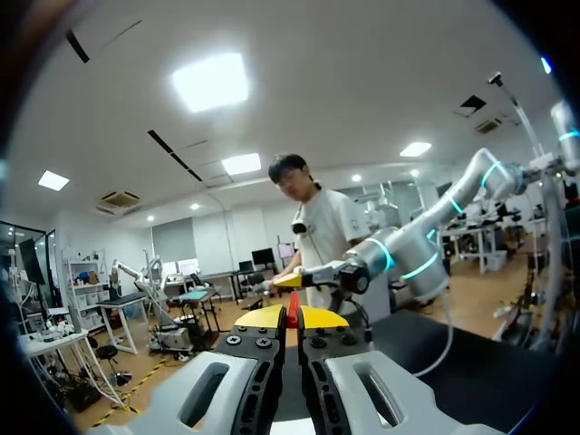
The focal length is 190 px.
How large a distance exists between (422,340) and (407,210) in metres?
5.571

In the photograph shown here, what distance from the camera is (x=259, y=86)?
4.772 ft

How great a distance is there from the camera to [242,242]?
15.724ft

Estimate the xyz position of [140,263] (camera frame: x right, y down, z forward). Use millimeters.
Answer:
(-4227, 1078, 3956)

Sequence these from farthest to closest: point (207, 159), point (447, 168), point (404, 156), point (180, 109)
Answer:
point (447, 168) > point (404, 156) > point (207, 159) > point (180, 109)

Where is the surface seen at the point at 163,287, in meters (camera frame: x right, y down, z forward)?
(-1.969, 0.958, 2.284)

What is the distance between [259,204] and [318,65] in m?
4.018

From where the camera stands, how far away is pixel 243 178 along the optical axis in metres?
3.743

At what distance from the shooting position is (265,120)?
206.0 centimetres

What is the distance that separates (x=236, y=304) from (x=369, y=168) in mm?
4484

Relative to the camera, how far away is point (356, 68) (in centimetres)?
134.6

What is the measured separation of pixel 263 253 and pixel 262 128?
304.6 centimetres

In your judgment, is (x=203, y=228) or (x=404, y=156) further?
(x=203, y=228)

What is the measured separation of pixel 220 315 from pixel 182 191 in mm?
2636

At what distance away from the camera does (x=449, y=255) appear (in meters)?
3.558

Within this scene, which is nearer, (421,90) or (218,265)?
(421,90)

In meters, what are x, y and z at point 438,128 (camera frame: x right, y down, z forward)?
(2.768, -1.851, 2.579)

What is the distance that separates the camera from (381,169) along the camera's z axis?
435.0cm

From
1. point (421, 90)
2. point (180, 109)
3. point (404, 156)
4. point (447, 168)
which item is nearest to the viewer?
point (180, 109)

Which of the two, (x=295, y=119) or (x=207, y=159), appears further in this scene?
(x=207, y=159)

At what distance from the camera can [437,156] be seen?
13.734 feet

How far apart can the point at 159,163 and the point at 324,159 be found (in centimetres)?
296.6

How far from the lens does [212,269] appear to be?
4624 millimetres
